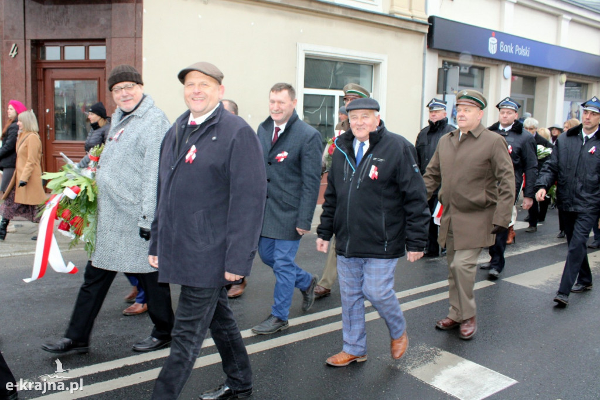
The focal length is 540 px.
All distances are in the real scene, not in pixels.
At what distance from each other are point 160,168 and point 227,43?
7.42 meters

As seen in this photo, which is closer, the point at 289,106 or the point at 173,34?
the point at 289,106

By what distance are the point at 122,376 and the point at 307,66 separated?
9.10m

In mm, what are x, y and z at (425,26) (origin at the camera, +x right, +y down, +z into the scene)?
(3101, -4294, 13234)

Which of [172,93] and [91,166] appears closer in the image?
[91,166]

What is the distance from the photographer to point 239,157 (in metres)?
2.81

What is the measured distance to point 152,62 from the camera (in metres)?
9.23

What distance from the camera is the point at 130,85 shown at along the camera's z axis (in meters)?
3.80

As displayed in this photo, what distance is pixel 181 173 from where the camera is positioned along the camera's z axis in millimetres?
2854

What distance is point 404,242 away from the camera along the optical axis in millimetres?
3674

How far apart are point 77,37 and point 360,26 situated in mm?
5999

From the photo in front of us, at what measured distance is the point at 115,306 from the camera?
16.3ft

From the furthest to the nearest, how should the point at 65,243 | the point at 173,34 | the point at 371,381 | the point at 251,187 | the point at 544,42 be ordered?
the point at 544,42
the point at 173,34
the point at 65,243
the point at 371,381
the point at 251,187

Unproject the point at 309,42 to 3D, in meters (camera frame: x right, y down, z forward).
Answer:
(0.20, -3.30, 11.23)

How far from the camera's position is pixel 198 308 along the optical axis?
2.88m

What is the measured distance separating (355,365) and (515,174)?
13.2 feet

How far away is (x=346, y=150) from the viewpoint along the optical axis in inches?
146

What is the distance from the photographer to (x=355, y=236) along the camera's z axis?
3598 mm

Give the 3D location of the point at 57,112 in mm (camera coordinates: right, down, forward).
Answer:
(-4514, -1627, 9992)

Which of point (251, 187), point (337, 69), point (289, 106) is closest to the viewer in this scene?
point (251, 187)

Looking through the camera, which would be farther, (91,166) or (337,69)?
(337,69)

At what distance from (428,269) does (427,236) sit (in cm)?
319

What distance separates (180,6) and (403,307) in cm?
687
